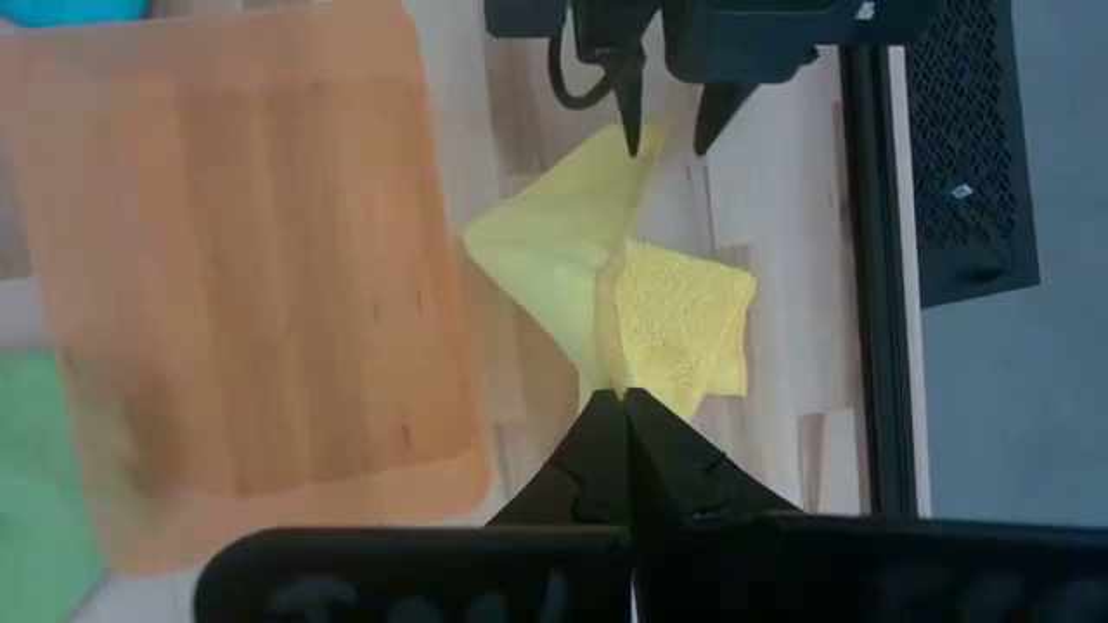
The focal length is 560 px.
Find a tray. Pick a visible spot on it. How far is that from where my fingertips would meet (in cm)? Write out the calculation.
Where the fingertips would meet: pixel (611, 410), depth ≈ 10.9 cm
Tray: pixel (243, 276), depth ≈ 32.2 cm
Forward = object depth - fingertip depth = 32.2 - 10.9 = 21.3 cm
Right of the fingertips ≈ -19.1 cm
Down from the fingertips ≈ -4.1 cm
Total distance = √(forward² + right² + down²) = √(21.3² + (-19.1)² + (-4.1)²) = 28.9 cm
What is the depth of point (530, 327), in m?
0.346
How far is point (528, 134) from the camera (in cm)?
33.7
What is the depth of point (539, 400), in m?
0.349
